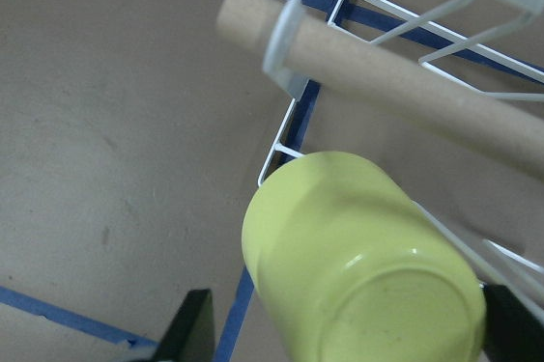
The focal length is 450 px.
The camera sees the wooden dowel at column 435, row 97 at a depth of 10.5 cm.
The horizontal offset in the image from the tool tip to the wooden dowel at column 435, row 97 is 1.7 cm to the right.
